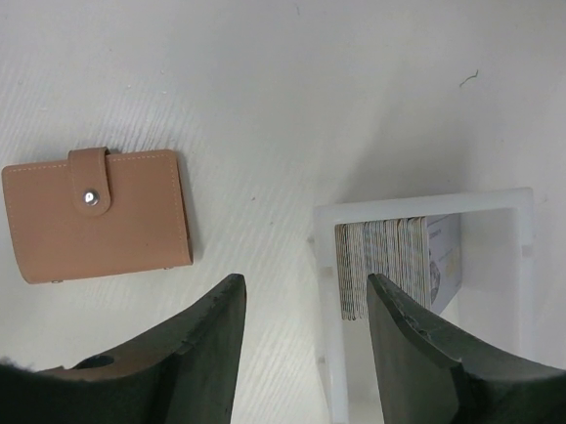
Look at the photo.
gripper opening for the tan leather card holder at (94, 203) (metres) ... 0.10
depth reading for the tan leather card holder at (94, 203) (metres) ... 0.26
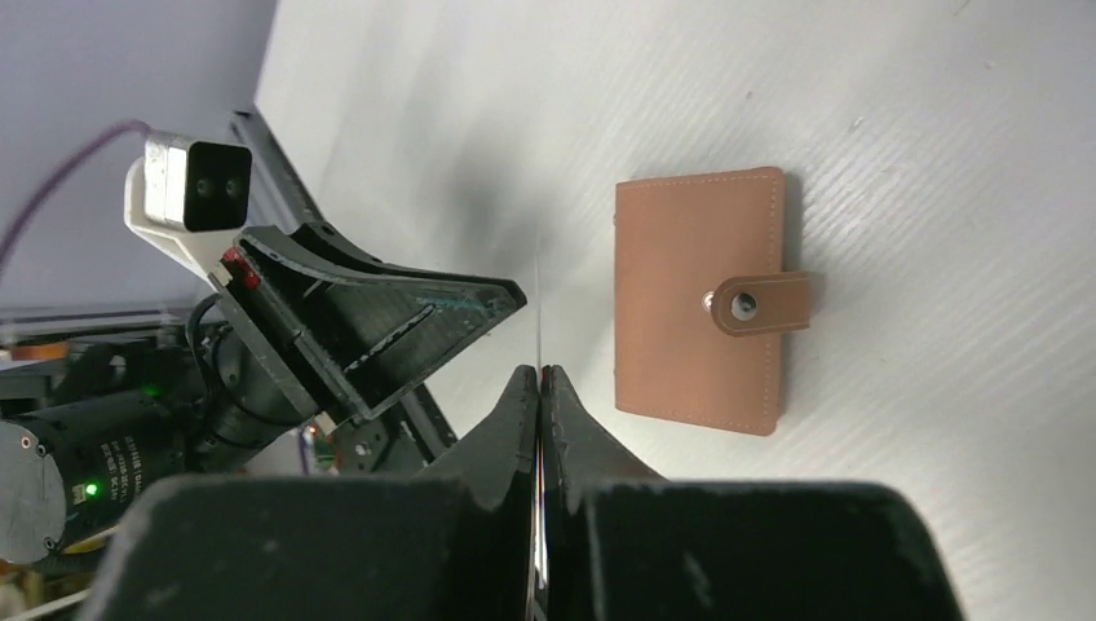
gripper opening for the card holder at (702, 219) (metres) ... 0.08
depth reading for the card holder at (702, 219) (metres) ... 0.23
